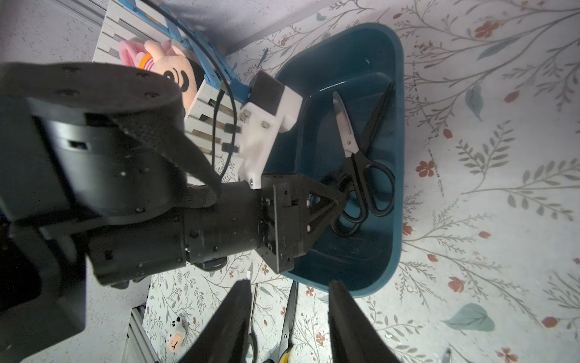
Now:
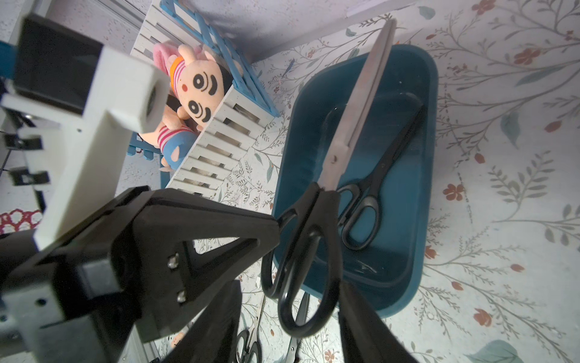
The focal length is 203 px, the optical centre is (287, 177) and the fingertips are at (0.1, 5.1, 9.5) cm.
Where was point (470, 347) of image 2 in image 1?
[446, 313]
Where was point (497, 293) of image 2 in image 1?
[468, 260]
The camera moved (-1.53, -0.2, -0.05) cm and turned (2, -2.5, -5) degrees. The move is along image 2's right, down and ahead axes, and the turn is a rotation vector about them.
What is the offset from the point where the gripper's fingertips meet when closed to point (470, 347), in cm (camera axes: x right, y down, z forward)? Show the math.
Same point in image 1: (446, 313)
Lens distortion: small
Without the rotation = (446, 313) rotated by (-2, 2.5, 5) degrees = (452, 343)
Shift in x = 452 − 470 = -18 px
Pixels from centre = 452 − 287 = 165 px
Depth = (focal length × move right − pixels from centre × move ahead) / shift = (203 × (-1.53) − 165 × (-0.05)) / (-18) = (-310.59 − (-8.25)) / (-18) = -302.34 / (-18) = 16.8 cm
Right of the camera ≈ 15.2 cm
Down from the camera ≈ 13.1 cm
Offset = (right, down, depth) − fingertips = (15.2, 13.1, 16.8) − (0.1, 5.1, 9.5) = (15.1, 8.0, 7.3) cm
If I closed now, would that point be between the fingertips? no
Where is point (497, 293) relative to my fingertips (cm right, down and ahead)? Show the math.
Same point in image 1: (468, 260)
Lens distortion: small
Without the rotation = (468, 260) rotated by (-2, 2.5, 5) degrees = (479, 289)
Shift in x = 479 − 497 = -18 px
Pixels from centre = 479 − 287 = 192 px
Depth = (focal length × move right − pixels from centre × move ahead) / shift = (203 × (-1.53) − 192 × (-0.05)) / (-18) = (-310.59 − (-9.6)) / (-18) = -300.99 / (-18) = 16.7 cm
Right of the camera ≈ 17.4 cm
Down from the camera ≈ 8.9 cm
Offset = (right, down, depth) − fingertips = (17.4, 8.9, 16.7) − (0.1, 5.1, 9.5) = (17.3, 3.8, 7.2) cm
If I closed now, would that point be between the fingertips? no
